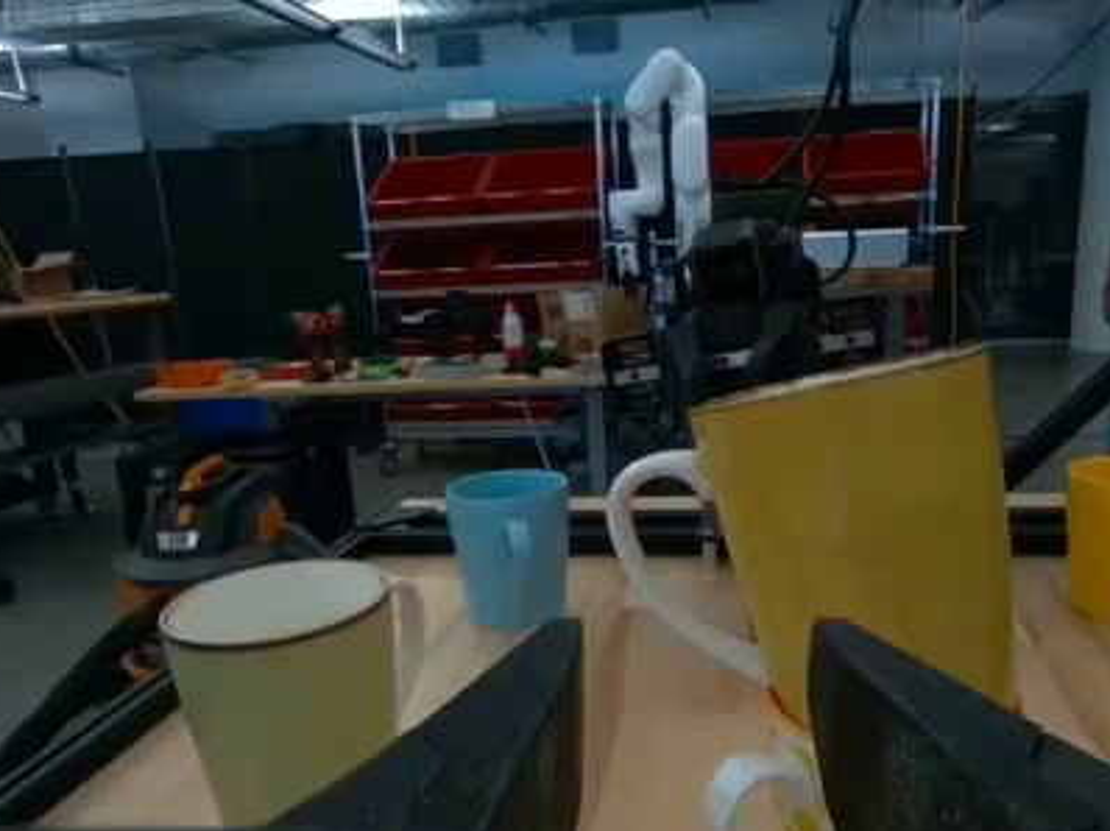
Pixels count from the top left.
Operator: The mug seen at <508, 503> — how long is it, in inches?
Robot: ~4.4 in
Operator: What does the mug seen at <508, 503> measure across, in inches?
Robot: ~3.1 in
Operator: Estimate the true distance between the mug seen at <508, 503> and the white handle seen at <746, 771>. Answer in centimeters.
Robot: ~34.1 cm
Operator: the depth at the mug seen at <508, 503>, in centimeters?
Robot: ~60.5 cm
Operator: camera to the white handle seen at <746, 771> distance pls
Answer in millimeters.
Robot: ~300 mm
